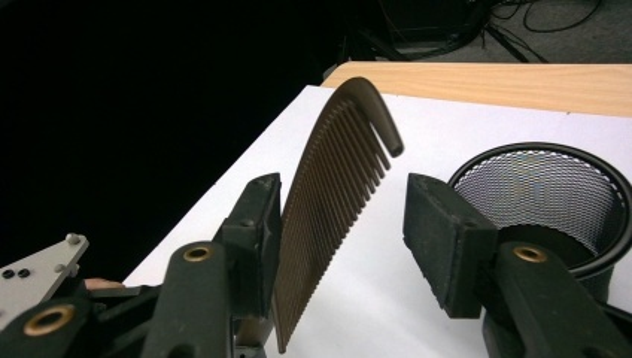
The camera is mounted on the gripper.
nearer the camera, pixel [394, 239] or pixel [589, 187] ... Pixel [589, 187]
nearer the camera, pixel [152, 240] or pixel [306, 45] ... Pixel [152, 240]
depth order pixel [568, 146] vs pixel [386, 278] - farther ... Pixel [386, 278]
direct distance pixel [568, 146]–pixel [152, 240] ... 50.4 inches
